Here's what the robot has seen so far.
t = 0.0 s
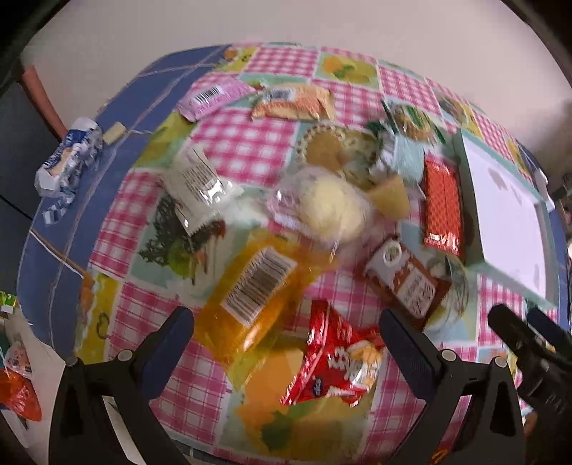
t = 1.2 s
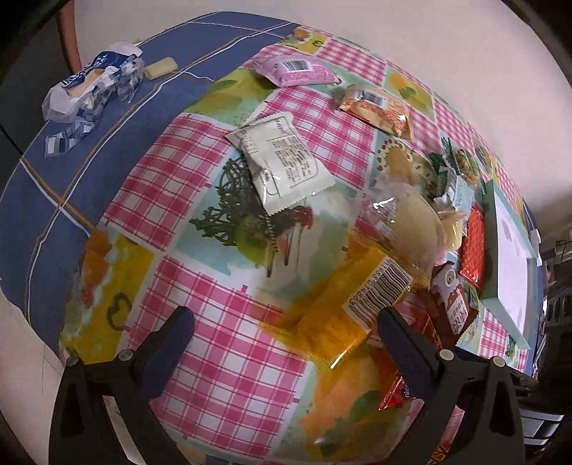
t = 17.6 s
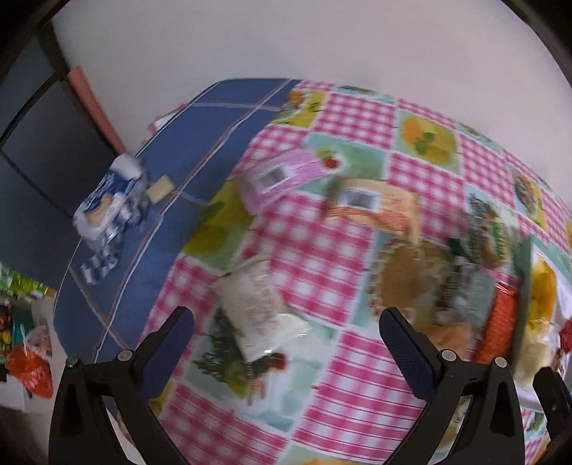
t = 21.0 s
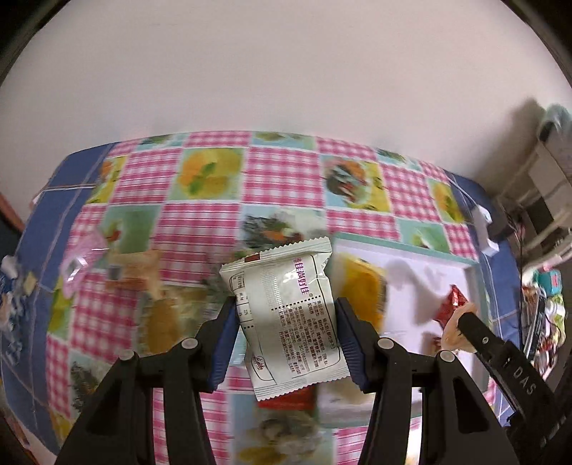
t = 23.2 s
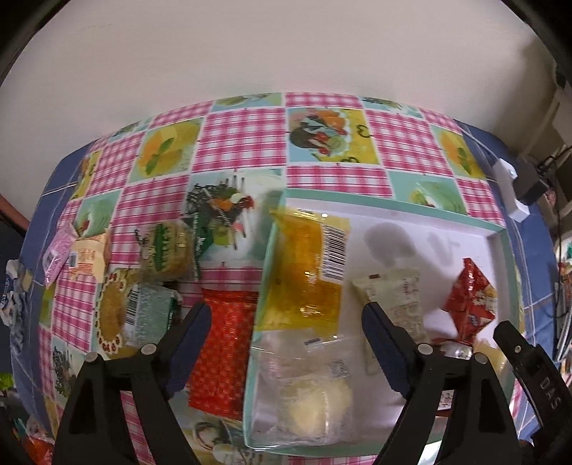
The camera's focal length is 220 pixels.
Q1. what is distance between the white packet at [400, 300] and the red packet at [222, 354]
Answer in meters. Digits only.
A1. 0.159

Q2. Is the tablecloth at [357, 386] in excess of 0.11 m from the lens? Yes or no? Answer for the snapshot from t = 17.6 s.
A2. yes

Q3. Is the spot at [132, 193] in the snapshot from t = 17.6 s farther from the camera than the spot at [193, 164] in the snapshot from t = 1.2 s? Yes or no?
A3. yes

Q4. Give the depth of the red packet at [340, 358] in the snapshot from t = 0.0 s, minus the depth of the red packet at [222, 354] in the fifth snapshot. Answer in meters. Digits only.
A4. -0.052

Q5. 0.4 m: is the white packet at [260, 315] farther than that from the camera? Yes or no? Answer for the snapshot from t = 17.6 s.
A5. no

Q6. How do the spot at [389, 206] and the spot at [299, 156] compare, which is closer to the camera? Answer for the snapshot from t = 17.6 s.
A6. spot at [389, 206]

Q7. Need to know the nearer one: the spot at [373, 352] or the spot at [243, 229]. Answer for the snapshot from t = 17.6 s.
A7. spot at [373, 352]

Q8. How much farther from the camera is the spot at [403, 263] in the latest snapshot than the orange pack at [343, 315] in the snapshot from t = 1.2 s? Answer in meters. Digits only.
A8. 0.084

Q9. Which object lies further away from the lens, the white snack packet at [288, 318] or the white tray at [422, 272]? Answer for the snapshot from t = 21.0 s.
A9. white tray

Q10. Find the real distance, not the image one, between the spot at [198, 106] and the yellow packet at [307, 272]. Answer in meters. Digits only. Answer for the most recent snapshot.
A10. 0.354

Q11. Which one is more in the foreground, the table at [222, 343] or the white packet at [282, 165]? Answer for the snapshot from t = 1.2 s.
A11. table

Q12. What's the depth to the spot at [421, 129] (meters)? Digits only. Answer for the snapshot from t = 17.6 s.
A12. 0.279

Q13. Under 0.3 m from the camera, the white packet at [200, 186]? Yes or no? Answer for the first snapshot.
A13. yes

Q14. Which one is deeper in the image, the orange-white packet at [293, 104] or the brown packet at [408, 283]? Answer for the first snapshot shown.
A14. orange-white packet

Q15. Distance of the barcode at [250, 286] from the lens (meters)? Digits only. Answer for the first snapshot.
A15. 0.130

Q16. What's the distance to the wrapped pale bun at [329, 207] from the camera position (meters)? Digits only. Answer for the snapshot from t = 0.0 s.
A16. 0.159

